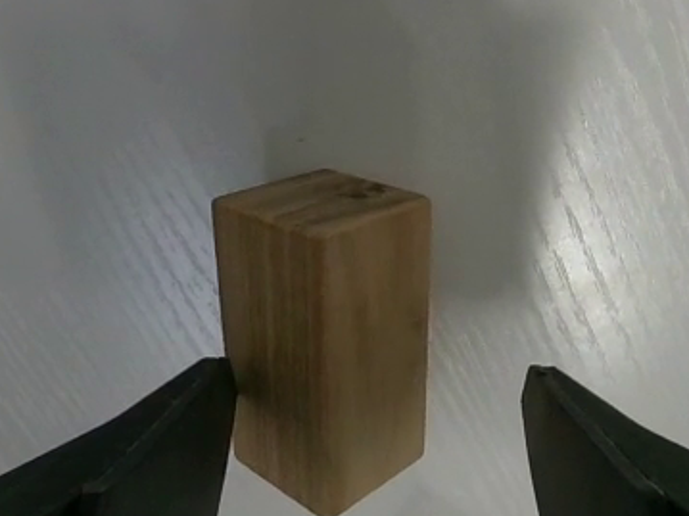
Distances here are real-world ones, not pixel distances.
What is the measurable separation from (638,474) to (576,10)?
94 mm

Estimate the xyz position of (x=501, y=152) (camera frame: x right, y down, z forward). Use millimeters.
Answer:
(33, -22, 155)

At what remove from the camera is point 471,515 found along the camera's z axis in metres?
0.191

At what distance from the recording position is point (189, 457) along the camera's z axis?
0.120m

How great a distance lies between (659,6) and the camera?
143 millimetres

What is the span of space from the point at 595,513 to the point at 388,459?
56 mm

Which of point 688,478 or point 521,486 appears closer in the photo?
point 688,478

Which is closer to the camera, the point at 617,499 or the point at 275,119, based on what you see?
the point at 617,499

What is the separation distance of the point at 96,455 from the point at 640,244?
119mm

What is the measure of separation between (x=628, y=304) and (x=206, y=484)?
99 millimetres

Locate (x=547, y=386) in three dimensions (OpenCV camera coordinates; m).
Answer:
(0.035, 0.022, 0.127)

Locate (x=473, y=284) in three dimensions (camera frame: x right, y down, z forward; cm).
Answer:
(2.9, 0.6, 16.7)

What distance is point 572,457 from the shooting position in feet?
0.363

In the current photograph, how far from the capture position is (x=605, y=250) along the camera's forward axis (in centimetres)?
16.2

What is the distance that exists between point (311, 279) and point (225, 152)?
4.6 centimetres

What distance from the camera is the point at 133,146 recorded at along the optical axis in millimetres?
159

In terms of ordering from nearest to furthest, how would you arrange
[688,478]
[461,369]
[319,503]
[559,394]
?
[688,478] < [559,394] < [319,503] < [461,369]

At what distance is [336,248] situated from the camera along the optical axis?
0.410ft

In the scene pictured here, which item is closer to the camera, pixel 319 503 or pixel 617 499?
pixel 617 499

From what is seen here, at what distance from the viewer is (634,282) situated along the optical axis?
165mm

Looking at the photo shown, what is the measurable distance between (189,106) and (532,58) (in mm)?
70

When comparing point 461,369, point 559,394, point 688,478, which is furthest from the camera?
point 461,369

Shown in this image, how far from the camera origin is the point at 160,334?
176 mm
